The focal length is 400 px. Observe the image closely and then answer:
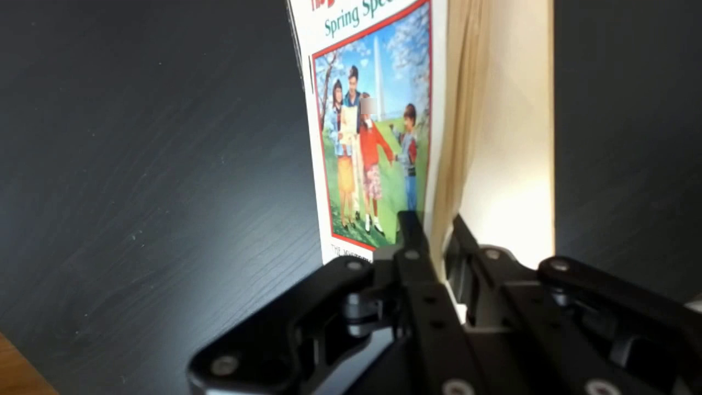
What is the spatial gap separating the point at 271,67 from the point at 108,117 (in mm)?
131

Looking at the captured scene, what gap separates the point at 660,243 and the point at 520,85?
0.207 meters

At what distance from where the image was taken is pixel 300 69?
28.6 centimetres

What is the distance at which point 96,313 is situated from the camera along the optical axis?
332 mm

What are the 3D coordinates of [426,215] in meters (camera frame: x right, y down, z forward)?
(0.032, 0.008, 0.177)

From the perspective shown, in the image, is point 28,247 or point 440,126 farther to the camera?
point 28,247

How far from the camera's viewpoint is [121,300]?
329mm

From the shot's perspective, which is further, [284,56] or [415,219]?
[284,56]

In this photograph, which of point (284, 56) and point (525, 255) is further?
point (284, 56)

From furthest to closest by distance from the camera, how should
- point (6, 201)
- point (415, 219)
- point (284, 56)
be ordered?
point (6, 201) → point (284, 56) → point (415, 219)

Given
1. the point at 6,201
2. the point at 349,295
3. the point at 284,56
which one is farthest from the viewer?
the point at 6,201

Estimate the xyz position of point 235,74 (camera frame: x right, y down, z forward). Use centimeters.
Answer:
(-8.6, -9.0, 29.2)

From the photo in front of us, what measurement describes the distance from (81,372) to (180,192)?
0.184 m

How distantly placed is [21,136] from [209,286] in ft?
0.606

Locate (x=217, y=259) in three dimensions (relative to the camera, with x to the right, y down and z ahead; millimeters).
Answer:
(-107, 48, 318)

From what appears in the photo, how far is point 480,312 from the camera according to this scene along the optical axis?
11.9 centimetres

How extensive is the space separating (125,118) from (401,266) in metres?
0.273

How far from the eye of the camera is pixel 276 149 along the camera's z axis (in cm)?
30.0

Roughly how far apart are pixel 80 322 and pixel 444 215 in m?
0.326

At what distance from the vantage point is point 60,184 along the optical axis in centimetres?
31.6

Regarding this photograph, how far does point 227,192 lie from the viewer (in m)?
0.308

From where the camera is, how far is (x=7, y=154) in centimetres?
31.5

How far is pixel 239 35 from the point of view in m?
0.288
